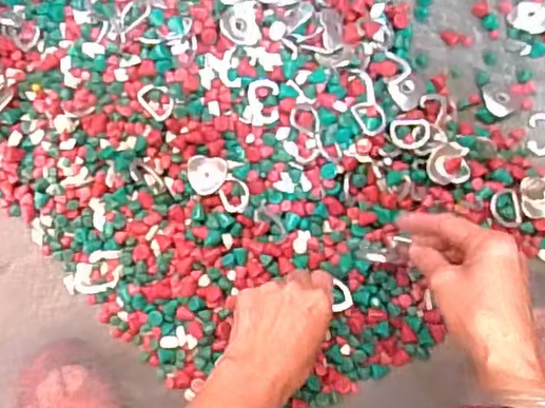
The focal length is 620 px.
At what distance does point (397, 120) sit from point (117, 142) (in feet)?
0.835

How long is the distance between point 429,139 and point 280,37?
0.160 meters

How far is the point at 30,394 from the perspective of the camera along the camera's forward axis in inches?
21.04

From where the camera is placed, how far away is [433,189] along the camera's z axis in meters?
0.570

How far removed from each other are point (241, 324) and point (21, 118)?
0.274m

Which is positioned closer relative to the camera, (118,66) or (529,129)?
(118,66)

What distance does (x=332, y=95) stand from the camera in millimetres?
555

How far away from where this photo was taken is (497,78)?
1.985 feet

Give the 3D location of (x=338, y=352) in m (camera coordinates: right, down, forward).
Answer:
(0.056, 0.129, 0.558)

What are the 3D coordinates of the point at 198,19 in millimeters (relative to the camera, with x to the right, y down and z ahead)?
(-64, -158, 523)

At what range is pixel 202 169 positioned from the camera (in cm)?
55.4

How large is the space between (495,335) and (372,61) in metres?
0.288

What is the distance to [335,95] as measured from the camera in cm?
55.7

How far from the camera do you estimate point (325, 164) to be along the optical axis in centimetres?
55.5

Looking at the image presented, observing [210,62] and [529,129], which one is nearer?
[210,62]

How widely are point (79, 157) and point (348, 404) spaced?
319 mm

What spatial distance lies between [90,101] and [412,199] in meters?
0.304

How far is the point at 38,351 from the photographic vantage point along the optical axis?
54.9 cm

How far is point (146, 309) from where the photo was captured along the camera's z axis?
56.1cm

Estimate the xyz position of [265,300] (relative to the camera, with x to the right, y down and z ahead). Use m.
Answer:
(-0.007, 0.074, 0.483)
